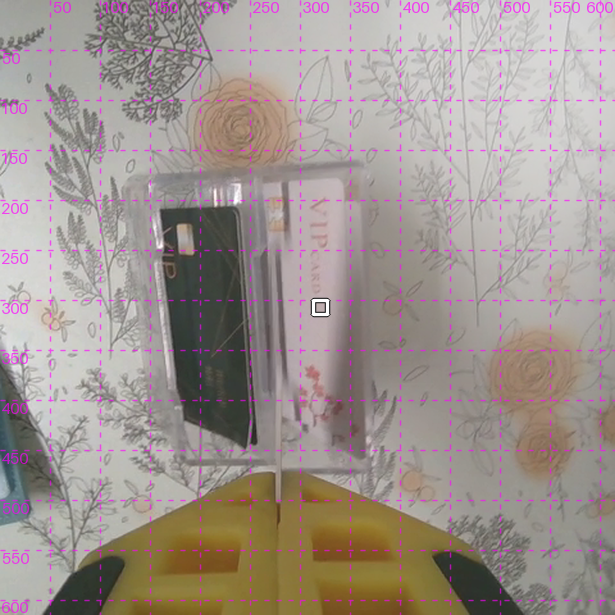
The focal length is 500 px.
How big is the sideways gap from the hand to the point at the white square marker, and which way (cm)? Right: 1.6 centimeters.
